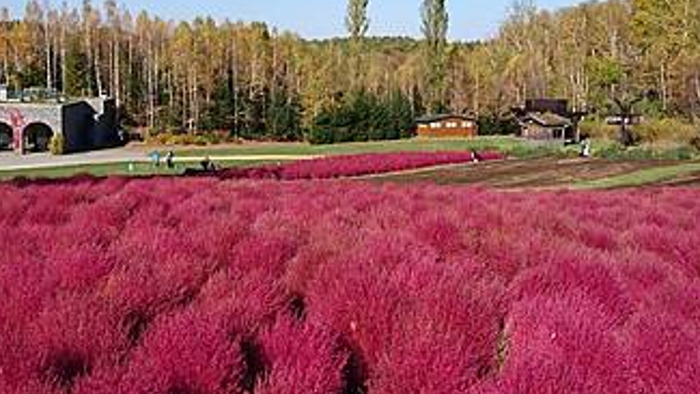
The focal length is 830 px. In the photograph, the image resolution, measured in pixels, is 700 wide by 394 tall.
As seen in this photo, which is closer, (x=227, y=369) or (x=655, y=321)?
(x=227, y=369)

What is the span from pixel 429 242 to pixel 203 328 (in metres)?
4.77

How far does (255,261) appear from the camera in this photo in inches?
281

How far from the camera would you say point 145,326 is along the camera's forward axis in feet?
17.2

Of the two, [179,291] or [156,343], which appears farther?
[179,291]

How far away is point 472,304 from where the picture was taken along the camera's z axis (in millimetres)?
5506

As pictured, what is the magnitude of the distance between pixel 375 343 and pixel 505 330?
3.22 ft

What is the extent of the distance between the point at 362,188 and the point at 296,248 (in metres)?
8.68

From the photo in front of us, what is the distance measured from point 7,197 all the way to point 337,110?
6836 cm

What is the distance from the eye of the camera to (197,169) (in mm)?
41062

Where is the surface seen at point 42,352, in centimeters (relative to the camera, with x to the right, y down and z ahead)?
(-156, 78, 412)

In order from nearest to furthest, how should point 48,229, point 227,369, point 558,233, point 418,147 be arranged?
point 227,369
point 48,229
point 558,233
point 418,147

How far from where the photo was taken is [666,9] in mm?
77764

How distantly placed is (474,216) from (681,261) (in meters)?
2.87

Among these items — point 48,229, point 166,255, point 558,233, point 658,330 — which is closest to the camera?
point 658,330

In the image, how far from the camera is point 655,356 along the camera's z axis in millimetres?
5156

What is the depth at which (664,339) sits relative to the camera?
5.33 meters

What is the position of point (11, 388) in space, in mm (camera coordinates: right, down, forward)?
(-1486, 841, 3583)

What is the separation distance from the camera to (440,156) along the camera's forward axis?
47179mm

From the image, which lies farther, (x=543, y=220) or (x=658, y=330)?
(x=543, y=220)

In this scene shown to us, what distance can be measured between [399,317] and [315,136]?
241 feet

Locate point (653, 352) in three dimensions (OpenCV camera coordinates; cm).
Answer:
(182, 92, 519)

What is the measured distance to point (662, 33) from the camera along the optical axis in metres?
77.0
